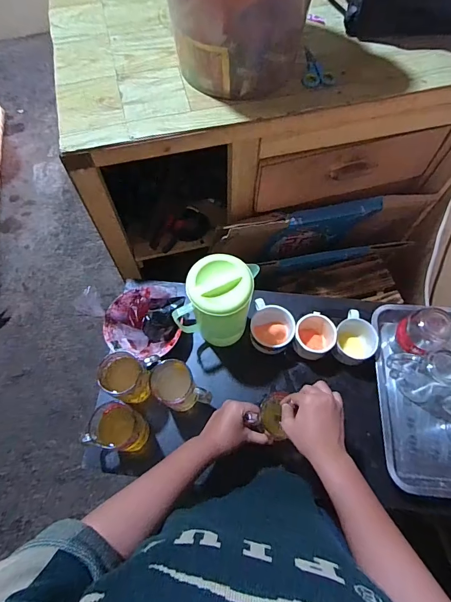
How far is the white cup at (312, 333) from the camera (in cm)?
73.0
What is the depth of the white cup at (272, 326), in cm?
73.5
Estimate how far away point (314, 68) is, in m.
0.656
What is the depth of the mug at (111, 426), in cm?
64.0
